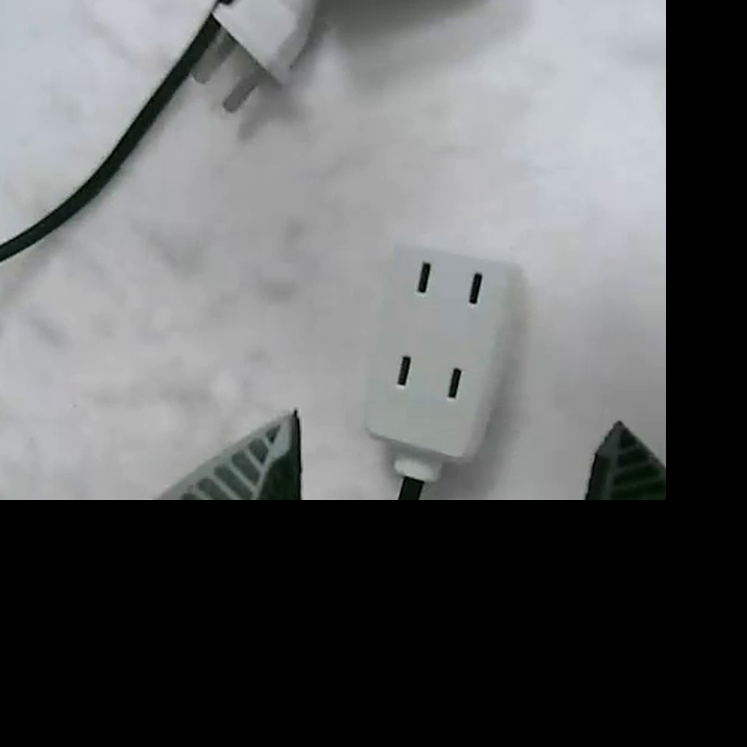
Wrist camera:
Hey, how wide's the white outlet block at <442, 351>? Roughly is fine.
31 mm.

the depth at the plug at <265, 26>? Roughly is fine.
177 mm.

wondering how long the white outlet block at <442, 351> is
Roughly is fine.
48 mm.

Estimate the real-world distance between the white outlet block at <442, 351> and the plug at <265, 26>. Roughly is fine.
96 mm.

